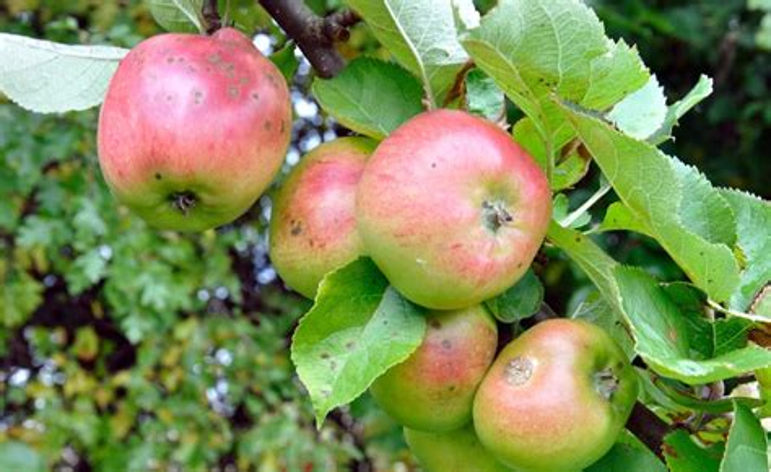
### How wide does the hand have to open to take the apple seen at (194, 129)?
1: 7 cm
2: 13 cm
1: 7 cm

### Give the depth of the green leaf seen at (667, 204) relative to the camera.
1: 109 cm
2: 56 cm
2: 56 cm

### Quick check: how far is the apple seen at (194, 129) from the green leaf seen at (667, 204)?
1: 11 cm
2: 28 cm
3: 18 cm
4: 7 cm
3: 18 cm

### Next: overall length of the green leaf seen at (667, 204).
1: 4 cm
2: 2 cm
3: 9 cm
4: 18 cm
3: 9 cm

